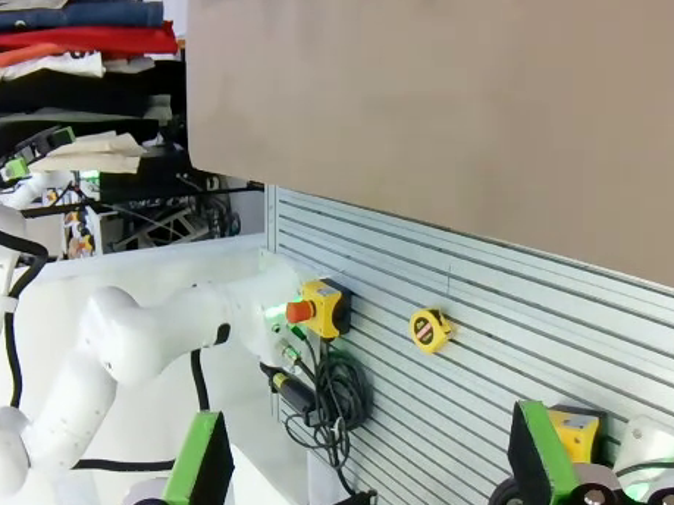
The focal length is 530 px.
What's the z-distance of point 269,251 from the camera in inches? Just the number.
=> 44.1
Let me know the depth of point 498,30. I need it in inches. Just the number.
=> 16.6
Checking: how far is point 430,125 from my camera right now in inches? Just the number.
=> 19.9
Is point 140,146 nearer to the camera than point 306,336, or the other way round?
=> point 306,336
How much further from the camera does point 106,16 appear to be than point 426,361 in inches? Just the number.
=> 34.5
